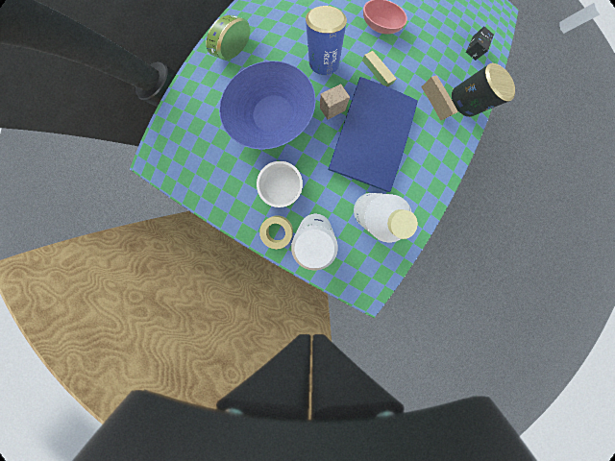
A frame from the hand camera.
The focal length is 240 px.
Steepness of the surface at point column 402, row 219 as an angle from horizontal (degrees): 0
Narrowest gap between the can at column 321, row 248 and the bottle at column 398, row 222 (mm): 42
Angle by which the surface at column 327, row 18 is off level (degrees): 0
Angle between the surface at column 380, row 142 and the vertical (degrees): 90
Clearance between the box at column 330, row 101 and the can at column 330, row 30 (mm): 50
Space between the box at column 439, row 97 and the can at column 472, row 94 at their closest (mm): 33
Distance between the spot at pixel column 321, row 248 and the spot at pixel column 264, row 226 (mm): 146
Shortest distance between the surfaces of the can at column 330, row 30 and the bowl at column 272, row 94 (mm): 32
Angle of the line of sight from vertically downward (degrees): 10
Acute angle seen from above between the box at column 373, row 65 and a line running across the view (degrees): 55
